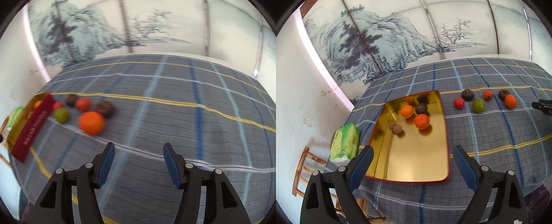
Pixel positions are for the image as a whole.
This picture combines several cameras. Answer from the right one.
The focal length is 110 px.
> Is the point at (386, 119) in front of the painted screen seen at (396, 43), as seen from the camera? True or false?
True
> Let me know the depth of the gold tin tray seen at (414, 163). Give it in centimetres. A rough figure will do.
22 centimetres
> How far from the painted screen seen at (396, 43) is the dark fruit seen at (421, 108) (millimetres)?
616 millimetres
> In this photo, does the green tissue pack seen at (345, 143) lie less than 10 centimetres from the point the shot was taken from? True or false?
False
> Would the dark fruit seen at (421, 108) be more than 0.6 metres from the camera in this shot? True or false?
False
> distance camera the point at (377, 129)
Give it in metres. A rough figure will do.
0.27 metres
